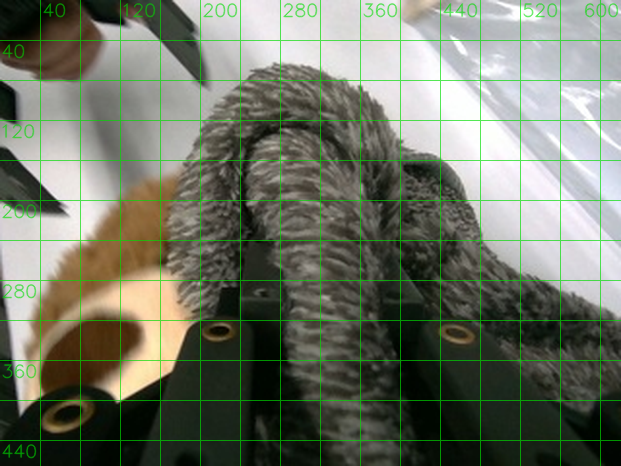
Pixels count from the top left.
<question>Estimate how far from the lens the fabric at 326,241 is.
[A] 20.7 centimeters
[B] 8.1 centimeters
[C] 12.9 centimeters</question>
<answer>B</answer>
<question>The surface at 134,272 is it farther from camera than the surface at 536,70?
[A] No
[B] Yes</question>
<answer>A</answer>
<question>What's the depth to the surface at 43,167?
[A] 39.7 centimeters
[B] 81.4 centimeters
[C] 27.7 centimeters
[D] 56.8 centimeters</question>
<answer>C</answer>
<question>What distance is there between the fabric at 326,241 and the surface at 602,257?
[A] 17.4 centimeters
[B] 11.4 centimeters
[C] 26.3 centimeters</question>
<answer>A</answer>
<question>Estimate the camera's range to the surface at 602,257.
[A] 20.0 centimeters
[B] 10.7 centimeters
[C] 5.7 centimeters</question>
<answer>A</answer>
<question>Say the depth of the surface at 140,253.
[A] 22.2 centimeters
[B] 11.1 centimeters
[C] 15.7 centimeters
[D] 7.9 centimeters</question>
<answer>B</answer>
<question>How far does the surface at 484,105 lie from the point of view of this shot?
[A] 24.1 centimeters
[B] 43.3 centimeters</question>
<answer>A</answer>
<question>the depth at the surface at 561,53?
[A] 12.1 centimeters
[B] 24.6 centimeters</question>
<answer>B</answer>
